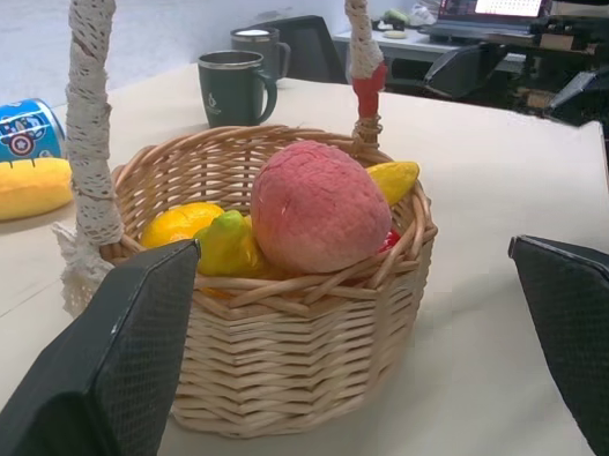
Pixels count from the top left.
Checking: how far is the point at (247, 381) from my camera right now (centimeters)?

20.7 centimeters

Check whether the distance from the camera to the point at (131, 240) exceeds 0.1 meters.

yep

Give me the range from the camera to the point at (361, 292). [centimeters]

19.0 centimeters

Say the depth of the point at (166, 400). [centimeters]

7.9 centimeters

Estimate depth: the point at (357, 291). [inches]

7.5 inches

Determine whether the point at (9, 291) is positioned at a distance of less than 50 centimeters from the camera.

yep

